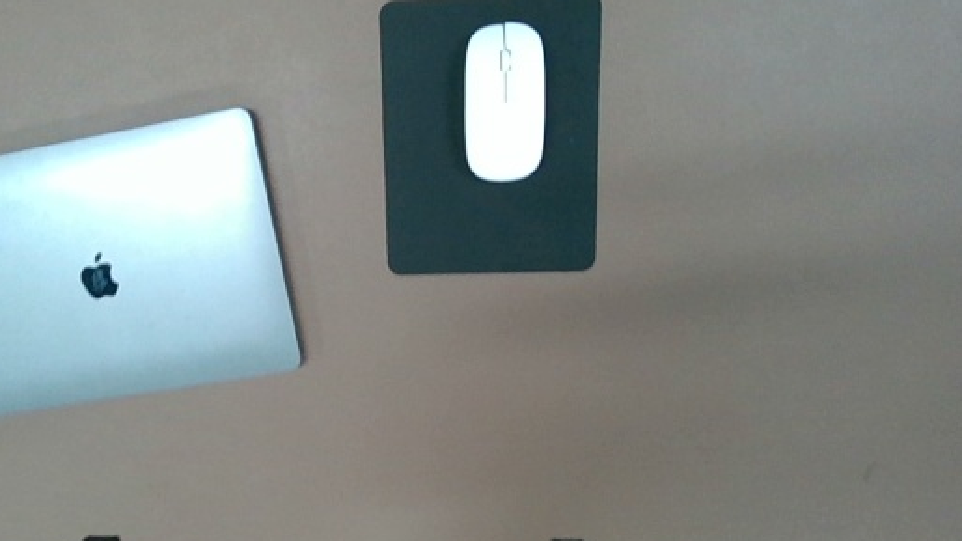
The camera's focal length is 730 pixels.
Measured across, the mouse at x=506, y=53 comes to 5.9 cm.
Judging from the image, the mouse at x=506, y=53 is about 11.4 cm long.
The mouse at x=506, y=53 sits 52.2 cm from the camera.
